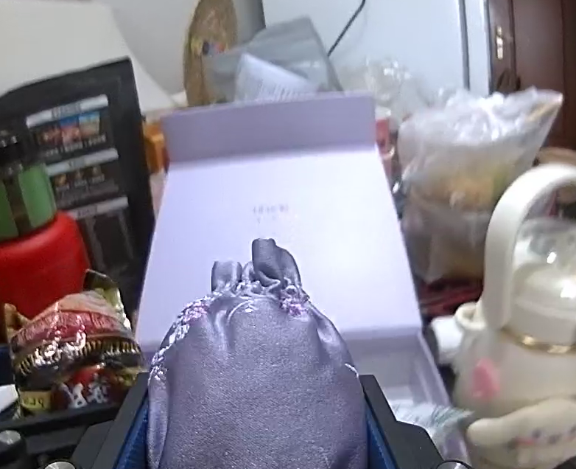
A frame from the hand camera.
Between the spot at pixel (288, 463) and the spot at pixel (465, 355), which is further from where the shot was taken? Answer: spot at pixel (465, 355)
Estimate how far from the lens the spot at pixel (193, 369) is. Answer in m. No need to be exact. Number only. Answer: 0.10
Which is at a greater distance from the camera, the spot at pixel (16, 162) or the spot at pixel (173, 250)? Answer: spot at pixel (173, 250)
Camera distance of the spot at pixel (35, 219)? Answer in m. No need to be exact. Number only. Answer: 0.31
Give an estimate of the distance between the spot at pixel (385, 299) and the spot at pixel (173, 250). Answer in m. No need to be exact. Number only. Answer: 0.19
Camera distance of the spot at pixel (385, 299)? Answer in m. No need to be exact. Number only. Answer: 0.34
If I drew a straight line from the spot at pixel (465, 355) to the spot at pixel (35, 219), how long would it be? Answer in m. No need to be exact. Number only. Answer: 0.32
